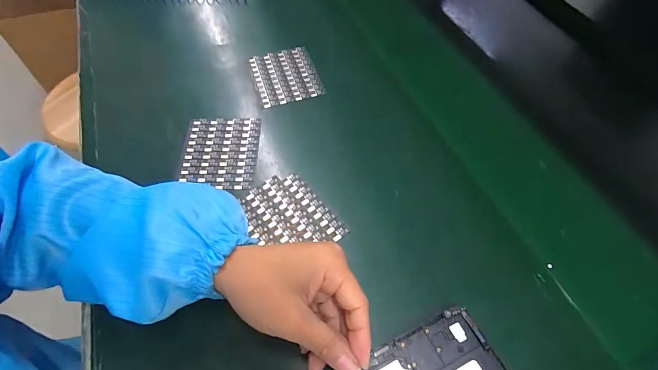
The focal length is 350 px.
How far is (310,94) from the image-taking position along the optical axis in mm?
431

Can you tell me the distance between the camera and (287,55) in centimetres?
46.7

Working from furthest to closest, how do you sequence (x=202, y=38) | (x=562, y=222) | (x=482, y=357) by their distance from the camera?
1. (x=202, y=38)
2. (x=562, y=222)
3. (x=482, y=357)

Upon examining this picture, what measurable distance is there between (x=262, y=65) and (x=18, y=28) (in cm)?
71.7

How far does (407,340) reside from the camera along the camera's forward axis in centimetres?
26.1

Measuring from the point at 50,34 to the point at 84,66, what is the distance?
0.487m

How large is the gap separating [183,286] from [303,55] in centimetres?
34.3

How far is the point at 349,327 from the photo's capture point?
0.237 meters

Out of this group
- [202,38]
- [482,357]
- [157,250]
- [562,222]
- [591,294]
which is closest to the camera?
[157,250]

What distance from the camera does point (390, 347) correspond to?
0.849ft

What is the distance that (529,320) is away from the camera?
11.82 inches

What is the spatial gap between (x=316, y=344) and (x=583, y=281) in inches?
10.20

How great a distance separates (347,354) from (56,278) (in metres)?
0.232

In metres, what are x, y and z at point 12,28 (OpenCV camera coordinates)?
(-0.717, -0.355, 0.792)

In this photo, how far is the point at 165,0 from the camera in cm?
54.3

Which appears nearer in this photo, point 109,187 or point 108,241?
point 108,241

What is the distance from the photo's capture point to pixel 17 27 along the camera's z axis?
78.3 centimetres

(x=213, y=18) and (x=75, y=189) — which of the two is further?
(x=213, y=18)

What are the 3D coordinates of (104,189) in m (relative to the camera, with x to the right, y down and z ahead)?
(-0.173, 0.004, 0.269)

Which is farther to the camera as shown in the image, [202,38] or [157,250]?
[202,38]

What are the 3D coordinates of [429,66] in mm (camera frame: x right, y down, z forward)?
(185, -217, 643)

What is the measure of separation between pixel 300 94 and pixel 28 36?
0.792m

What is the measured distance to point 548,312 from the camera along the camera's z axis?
300mm
